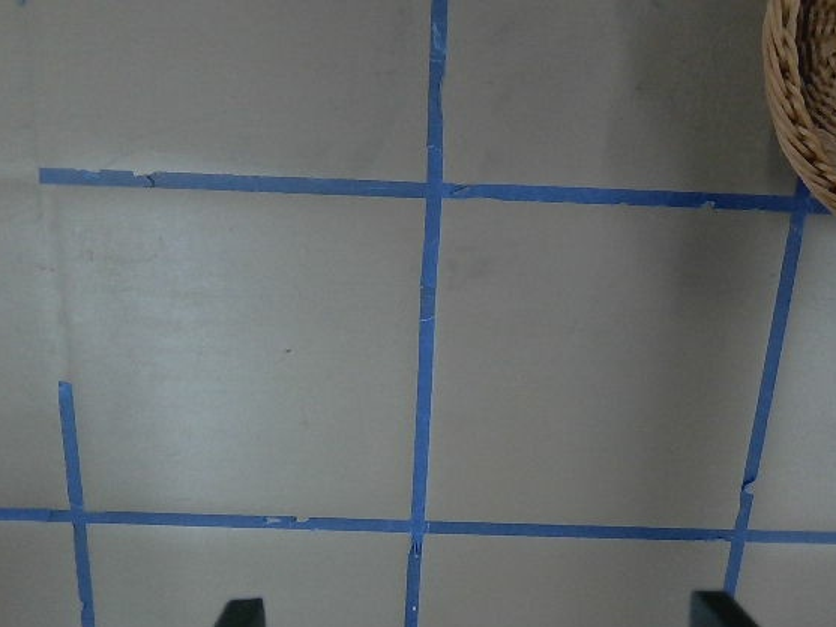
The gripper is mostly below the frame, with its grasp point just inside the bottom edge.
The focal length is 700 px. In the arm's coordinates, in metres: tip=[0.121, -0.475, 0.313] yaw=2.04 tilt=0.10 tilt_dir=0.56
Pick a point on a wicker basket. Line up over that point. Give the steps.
Wicker basket: pixel (830, 51)
Where the gripper would land: (436, 349)
Gap right in the picture ≈ 0.235 m
Gap up in the picture ≈ 0.179 m
Picture right, in the arm's axes = (cos(yaw), sin(yaw)) = (cos(2.04), sin(2.04)) = (-0.452, 0.892)
Picture up, in the arm's axes = (-sin(yaw), cos(yaw)) = (-0.892, -0.452)
Move = gap right * picture right + gap up * picture up = 0.235 * (-0.452, 0.892) + 0.179 * (-0.892, -0.452) = (-0.266, 0.129) m
Target = tip + move = (0.121, -0.475) + (-0.266, 0.129) = (-0.145, -0.346) m
Length of the move = sqrt((-0.266)^2 + 0.129^2) = 0.296 m
Lined up already (within 0.02 m)? 0.296 >= 0.02, so no
